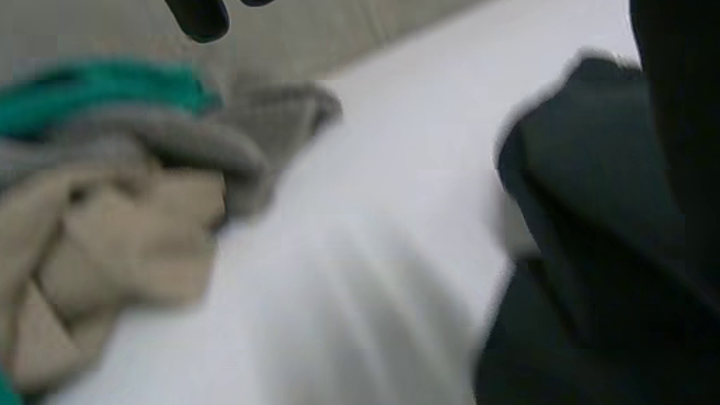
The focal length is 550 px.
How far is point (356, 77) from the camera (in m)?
0.68
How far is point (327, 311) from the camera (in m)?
0.30
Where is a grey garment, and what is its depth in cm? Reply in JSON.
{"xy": [265, 118], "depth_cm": 48.8}
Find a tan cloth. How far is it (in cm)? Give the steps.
Pixel: (84, 241)
Edge pixels: (51, 171), (130, 302)
Span in the image = sqrt((130 - 51)^2 + (302 - 171)^2) = 153 px
Physical span ≈ 9.9 cm
Depth = focal length * physical span / span in the image = 550 * 9.9 / 153 = 35.6 cm
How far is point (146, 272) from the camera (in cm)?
33.2
